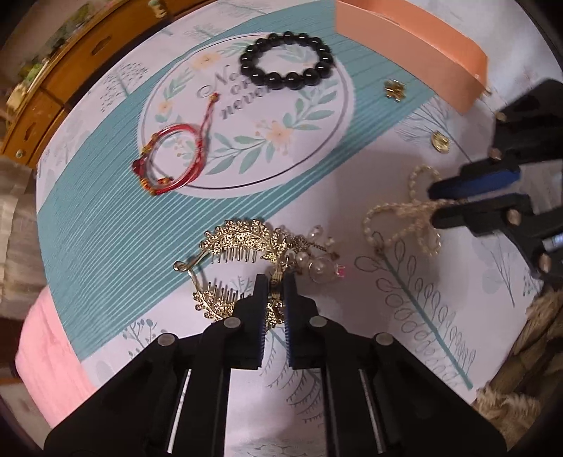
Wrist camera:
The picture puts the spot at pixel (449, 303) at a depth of 114mm.
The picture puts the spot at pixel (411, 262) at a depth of 124mm.
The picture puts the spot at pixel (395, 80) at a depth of 150mm.
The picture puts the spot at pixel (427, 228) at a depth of 126mm.
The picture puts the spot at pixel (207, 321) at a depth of 131mm.
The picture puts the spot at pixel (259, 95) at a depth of 160mm.
